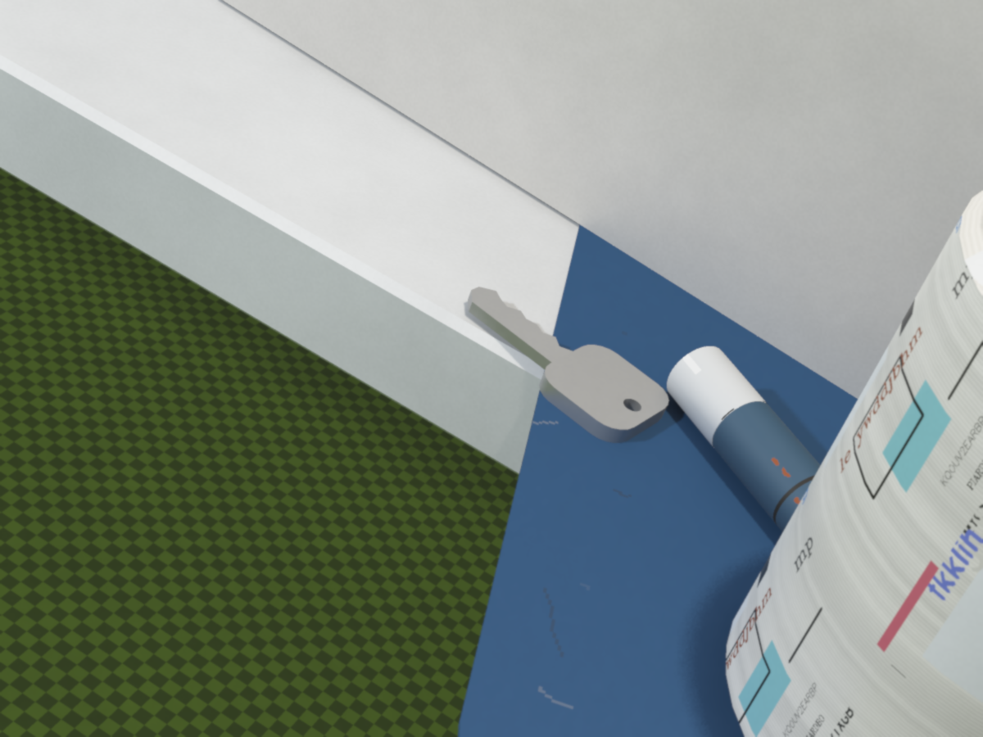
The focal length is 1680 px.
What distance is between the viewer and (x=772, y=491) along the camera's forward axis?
1.090 ft

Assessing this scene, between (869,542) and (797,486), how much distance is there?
0.08 m

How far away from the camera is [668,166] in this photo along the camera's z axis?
0.39m

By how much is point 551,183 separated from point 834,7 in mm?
85

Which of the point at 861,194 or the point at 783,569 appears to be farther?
the point at 861,194

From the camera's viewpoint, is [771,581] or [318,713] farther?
[318,713]

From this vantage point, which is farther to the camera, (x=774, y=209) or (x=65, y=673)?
(x=65, y=673)

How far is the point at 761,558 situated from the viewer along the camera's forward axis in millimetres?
328

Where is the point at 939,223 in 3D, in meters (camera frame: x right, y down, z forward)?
(0.095, -0.031, 0.358)

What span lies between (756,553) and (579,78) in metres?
0.12

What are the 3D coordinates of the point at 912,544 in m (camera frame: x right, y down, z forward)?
(0.061, 0.026, 0.244)

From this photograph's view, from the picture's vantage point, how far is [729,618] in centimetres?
31.2

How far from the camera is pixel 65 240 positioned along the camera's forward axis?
4.883ft

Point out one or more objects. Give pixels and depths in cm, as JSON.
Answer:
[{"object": "key", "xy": [578, 374], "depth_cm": 35.1}]

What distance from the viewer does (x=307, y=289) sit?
37.6 centimetres

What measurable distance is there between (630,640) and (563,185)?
0.14m

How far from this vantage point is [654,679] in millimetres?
294

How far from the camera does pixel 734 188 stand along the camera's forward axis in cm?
38.1
